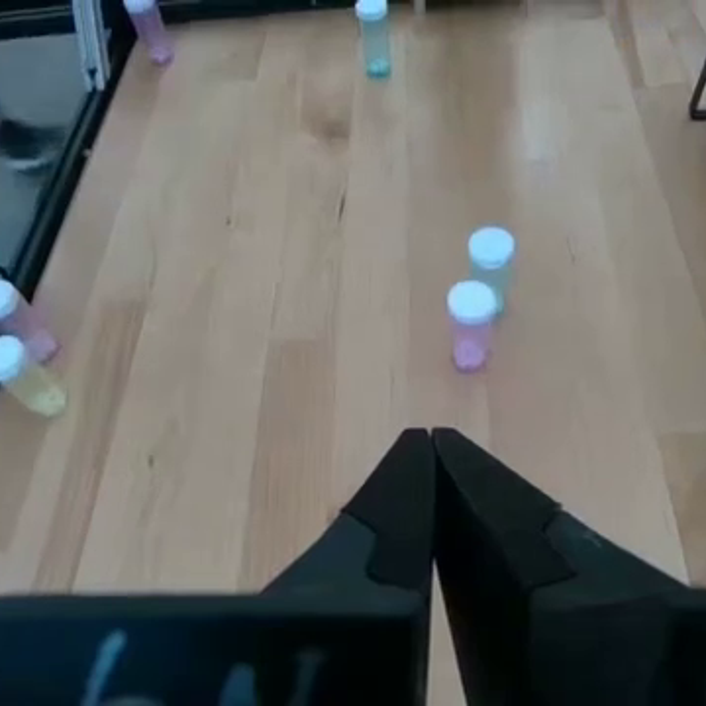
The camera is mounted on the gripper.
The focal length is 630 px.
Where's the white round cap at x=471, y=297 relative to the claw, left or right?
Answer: Compared with the jaws, the white round cap at x=471, y=297 is off to the right.
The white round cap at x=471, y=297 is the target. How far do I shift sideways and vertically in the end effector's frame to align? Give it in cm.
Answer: In the gripper frame, pointing the fingers straight at the white round cap at x=471, y=297 calls for a shift of 4.2 cm to the right and 4.4 cm down.
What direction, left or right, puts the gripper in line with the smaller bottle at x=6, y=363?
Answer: From the hand's current position, the smaller bottle at x=6, y=363 is to the left.
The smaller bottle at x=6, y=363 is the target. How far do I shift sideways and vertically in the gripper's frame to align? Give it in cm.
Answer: Aligning the claw with the smaller bottle at x=6, y=363 in the tool frame takes 22.7 cm to the left and 8.3 cm down.
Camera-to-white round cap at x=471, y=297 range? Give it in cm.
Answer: The distance from the camera to the white round cap at x=471, y=297 is 35.4 cm.
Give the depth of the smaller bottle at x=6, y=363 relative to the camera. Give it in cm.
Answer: The smaller bottle at x=6, y=363 appears at a camera distance of 36.5 cm.
